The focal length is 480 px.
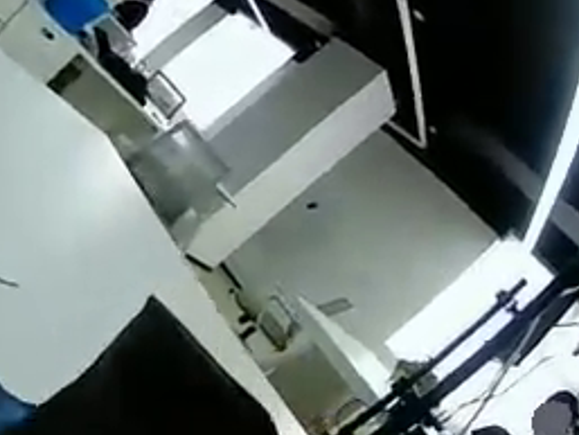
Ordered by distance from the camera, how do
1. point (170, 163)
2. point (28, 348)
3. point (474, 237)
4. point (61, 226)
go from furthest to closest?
point (474, 237) > point (170, 163) > point (61, 226) > point (28, 348)

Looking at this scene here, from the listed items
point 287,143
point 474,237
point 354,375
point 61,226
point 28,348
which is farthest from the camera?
point 474,237

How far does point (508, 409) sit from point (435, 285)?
146.2cm

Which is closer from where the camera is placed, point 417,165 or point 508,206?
point 508,206

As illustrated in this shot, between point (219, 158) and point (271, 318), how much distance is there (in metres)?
1.049

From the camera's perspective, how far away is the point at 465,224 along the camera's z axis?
190.01 inches

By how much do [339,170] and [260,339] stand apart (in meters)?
2.859

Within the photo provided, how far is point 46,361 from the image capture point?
26.0 centimetres

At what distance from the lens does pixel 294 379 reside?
2343 mm

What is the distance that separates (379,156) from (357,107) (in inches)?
41.05

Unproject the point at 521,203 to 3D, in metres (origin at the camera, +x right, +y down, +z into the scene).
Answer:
(2.240, -0.171, 4.209)

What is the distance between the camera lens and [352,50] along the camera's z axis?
4.493 metres

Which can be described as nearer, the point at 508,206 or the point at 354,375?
the point at 354,375

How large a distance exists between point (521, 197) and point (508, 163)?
1.372 feet

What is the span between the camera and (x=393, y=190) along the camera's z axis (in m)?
5.134

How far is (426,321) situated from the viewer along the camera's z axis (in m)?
4.539

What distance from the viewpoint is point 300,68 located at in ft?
14.916

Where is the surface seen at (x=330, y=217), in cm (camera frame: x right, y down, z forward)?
(44.1, -0.4, 516.4)

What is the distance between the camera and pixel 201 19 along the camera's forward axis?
5.835 meters

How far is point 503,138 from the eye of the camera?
3713mm

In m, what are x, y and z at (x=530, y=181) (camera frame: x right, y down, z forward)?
(2.116, -0.356, 3.794)

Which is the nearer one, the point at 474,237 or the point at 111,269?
the point at 111,269

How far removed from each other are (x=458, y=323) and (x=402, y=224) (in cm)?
120.5
